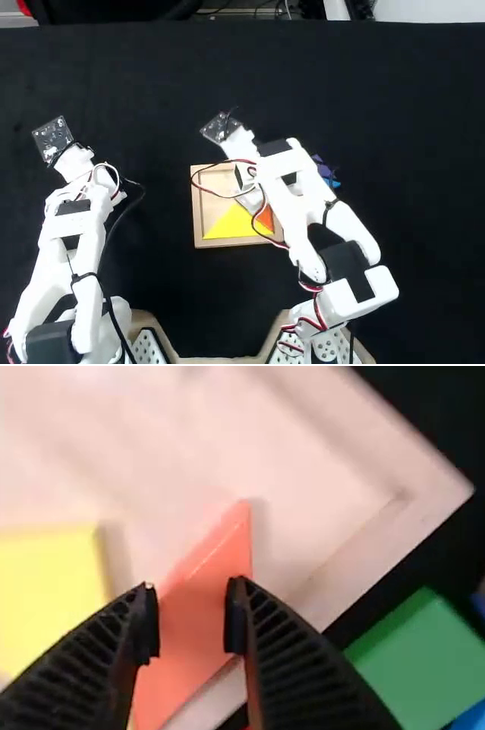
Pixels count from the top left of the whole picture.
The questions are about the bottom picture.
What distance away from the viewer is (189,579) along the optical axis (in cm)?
12.0

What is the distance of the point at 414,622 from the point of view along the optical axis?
139mm

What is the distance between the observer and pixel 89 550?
119mm

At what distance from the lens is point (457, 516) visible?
134 millimetres

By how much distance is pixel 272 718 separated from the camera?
0.087 metres

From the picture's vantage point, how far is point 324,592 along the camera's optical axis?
5.31 inches

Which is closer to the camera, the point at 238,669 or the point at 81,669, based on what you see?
the point at 81,669

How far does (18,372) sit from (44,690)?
0.220ft

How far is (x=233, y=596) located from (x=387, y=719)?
39 millimetres

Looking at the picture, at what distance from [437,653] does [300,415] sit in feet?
0.244

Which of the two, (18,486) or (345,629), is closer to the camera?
(18,486)

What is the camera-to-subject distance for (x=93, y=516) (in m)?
0.122

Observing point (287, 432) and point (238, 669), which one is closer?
point (287, 432)

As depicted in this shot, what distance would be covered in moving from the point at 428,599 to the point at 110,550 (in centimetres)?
8.3

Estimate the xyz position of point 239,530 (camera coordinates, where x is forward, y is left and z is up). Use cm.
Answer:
(11.7, 0.1, 0.4)

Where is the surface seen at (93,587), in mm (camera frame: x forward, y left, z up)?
(123, 36, -10)

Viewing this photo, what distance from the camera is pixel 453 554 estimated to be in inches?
5.47

